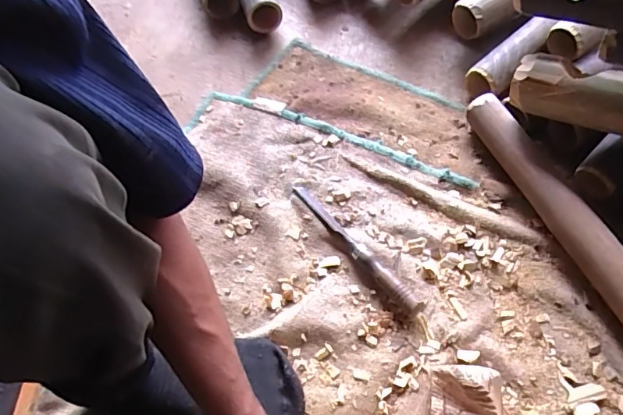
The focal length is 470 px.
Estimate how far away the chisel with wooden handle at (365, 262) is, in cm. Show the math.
Endpoints: (293, 187), (416, 317)
Physical span ≈ 22.9 cm
Apparent span = sqrt((416 - 293)^2 + (317 - 187)^2) = 179 px
Distance = focal length * physical span / apparent span = 470 * 22.9 / 179 = 60.1 cm
